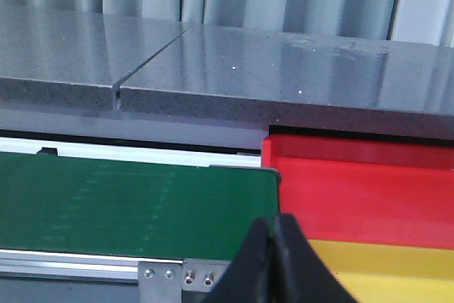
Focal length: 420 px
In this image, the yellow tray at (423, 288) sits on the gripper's right.
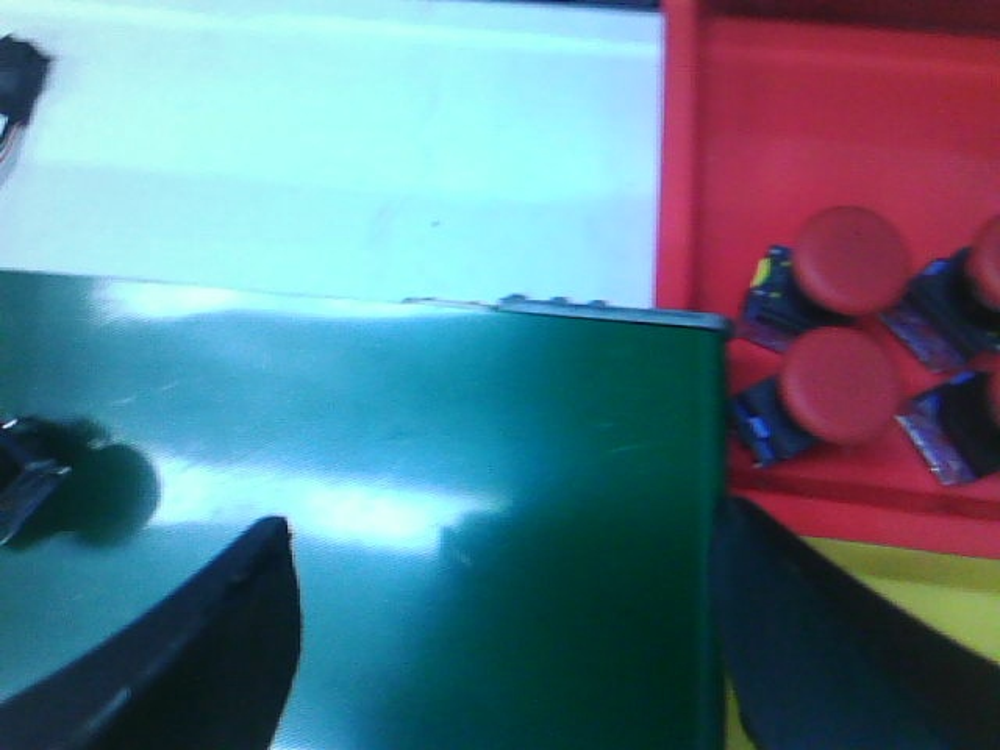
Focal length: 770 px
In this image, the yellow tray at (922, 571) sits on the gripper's right.
